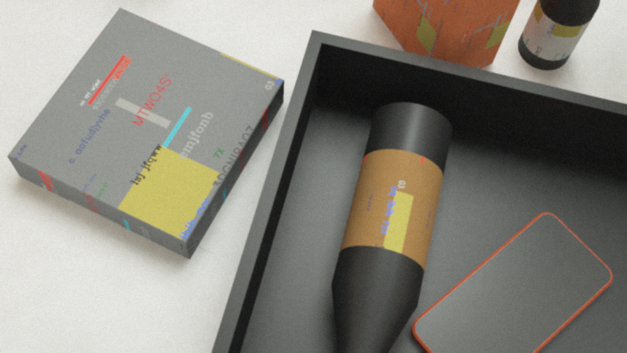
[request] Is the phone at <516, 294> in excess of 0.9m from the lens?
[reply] no
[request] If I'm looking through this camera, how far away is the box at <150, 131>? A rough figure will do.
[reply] approx. 0.58m
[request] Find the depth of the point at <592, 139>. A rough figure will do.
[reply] approx. 0.60m
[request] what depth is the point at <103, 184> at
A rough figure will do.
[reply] approx. 0.56m
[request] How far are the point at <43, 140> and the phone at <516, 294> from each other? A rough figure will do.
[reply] approx. 0.36m
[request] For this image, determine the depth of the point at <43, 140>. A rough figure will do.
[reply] approx. 0.58m
